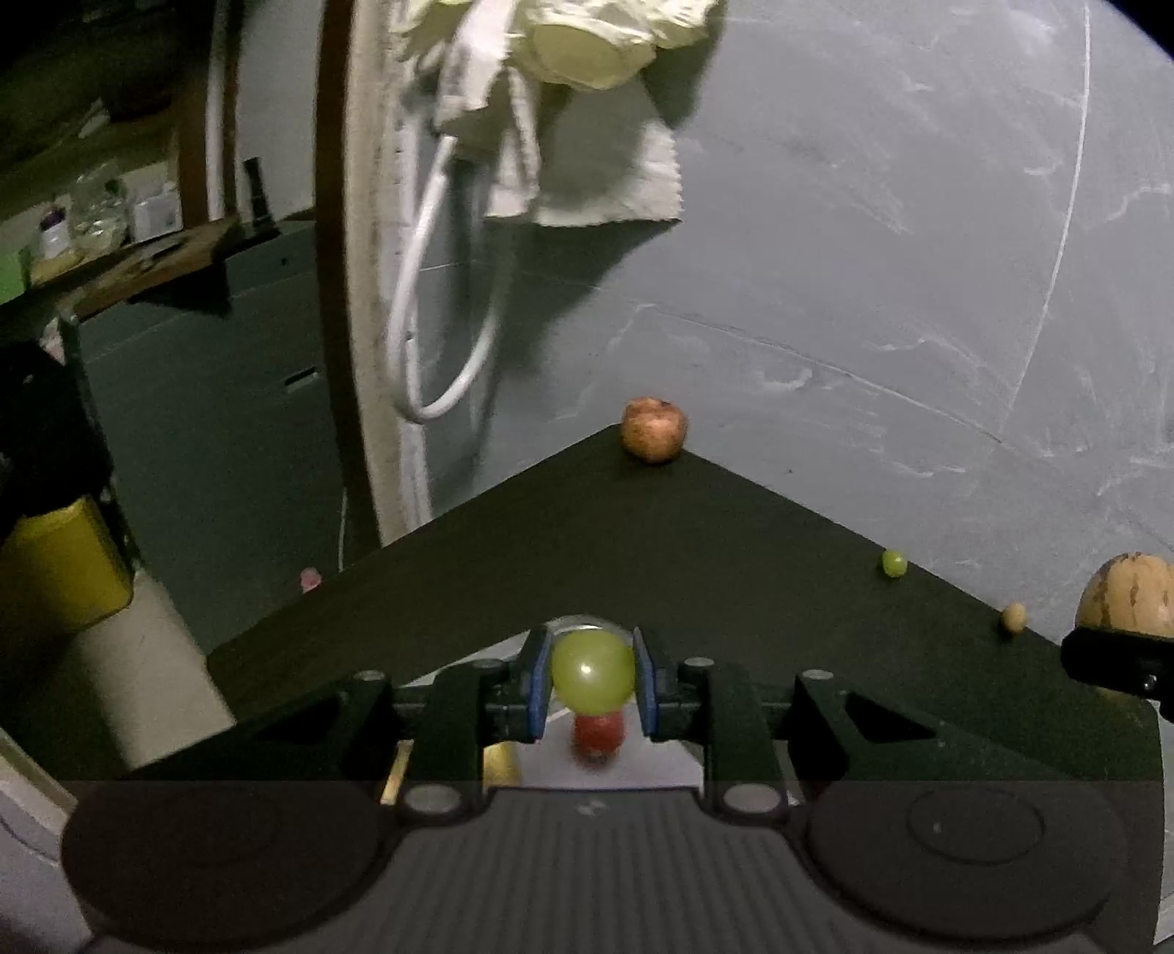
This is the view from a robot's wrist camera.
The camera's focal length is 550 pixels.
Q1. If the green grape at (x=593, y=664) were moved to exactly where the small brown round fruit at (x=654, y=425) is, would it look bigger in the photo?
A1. No

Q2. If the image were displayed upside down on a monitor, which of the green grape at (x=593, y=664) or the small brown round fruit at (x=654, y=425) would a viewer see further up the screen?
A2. The green grape

